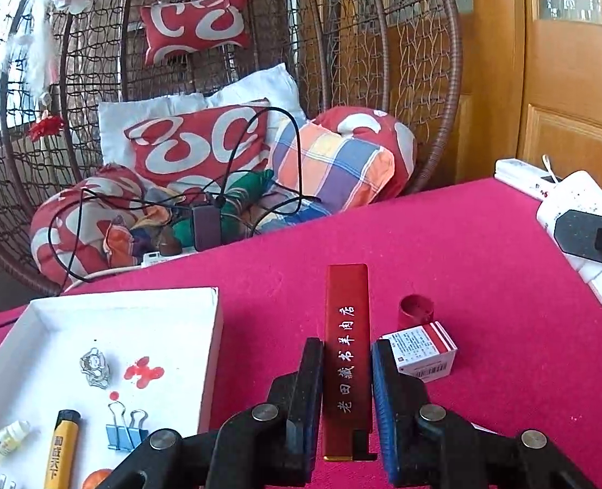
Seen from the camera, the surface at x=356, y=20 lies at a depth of 0.74 m.
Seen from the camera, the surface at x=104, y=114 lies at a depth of 0.74 m.
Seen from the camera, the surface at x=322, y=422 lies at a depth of 0.10 m.
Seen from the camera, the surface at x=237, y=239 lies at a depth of 0.51 m.
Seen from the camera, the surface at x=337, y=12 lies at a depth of 0.83 m.
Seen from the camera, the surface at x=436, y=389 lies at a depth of 0.22 m.
